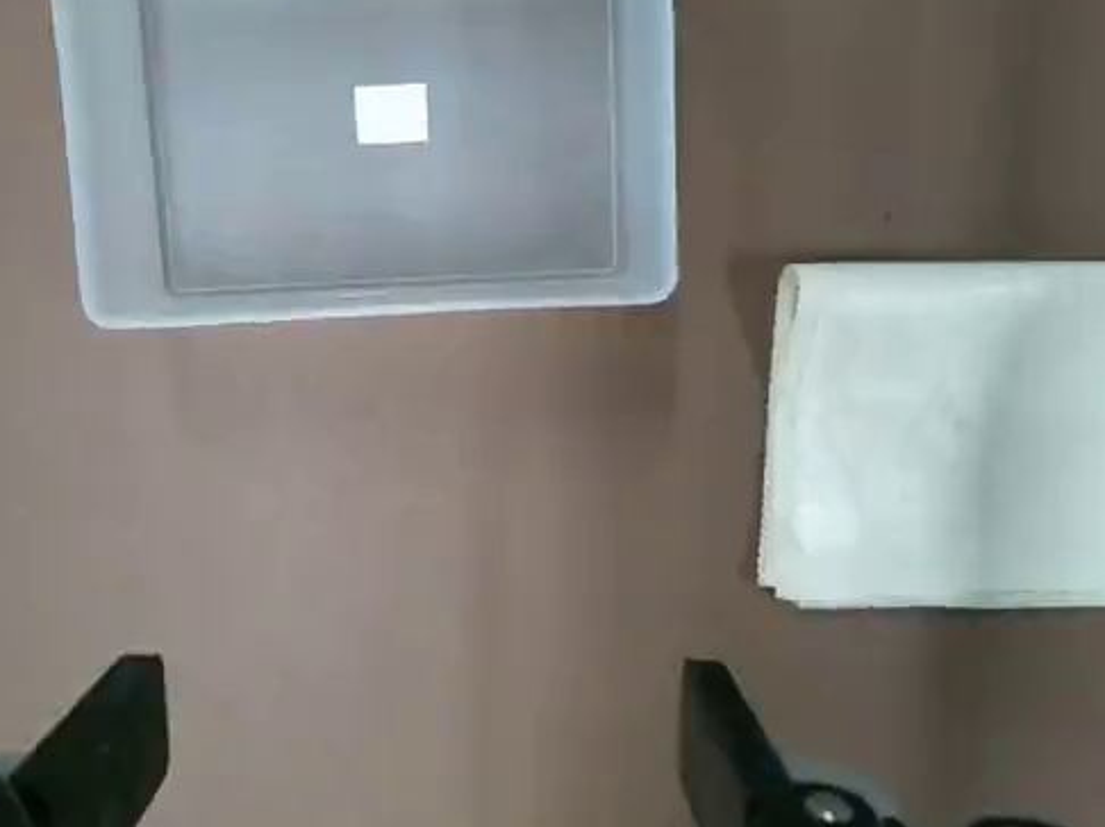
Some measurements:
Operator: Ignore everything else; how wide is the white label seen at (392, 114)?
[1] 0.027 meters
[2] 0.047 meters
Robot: [2]
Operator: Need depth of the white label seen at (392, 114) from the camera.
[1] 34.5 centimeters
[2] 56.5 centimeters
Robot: [2]
